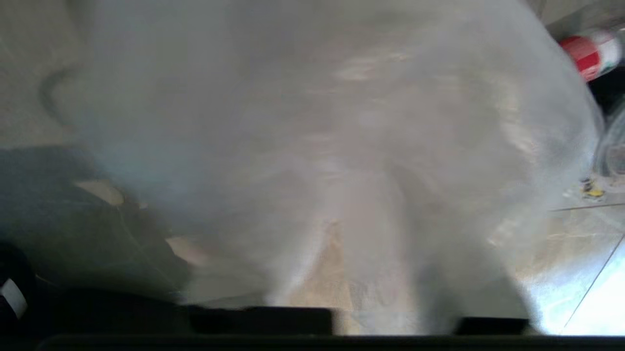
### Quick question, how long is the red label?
about 2.2 inches

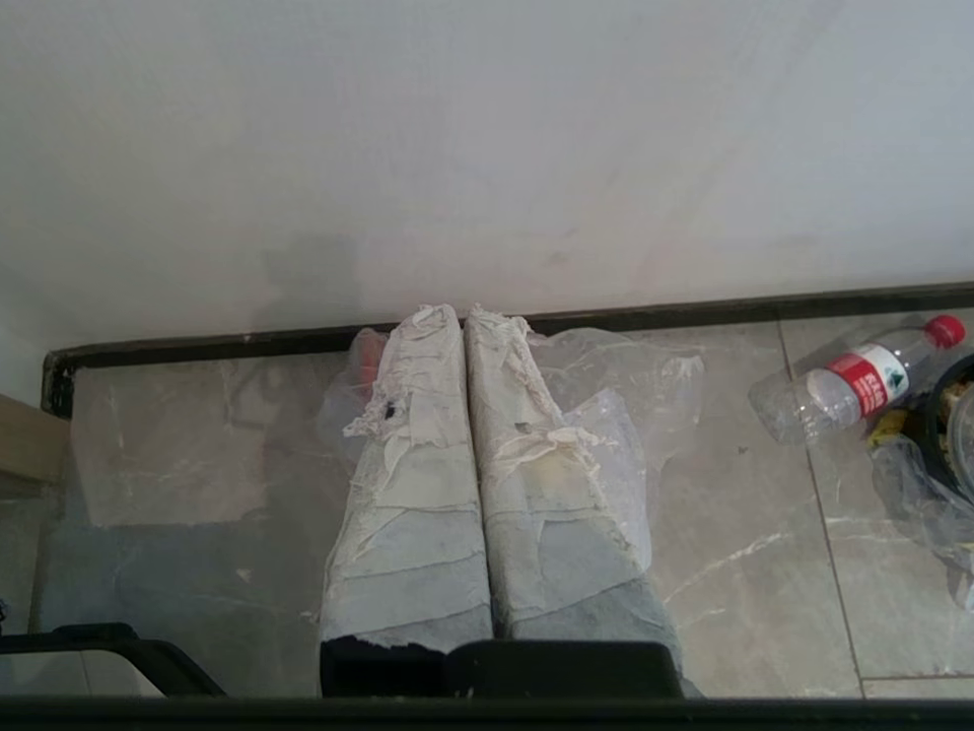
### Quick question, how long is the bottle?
about 8.6 inches

